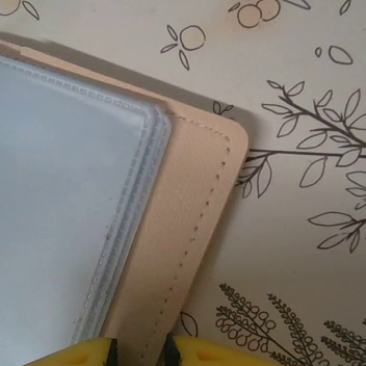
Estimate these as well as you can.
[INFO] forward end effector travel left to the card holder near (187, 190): 1.1 cm.
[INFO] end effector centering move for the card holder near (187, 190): 1.0 cm right, then 3.6 cm up.
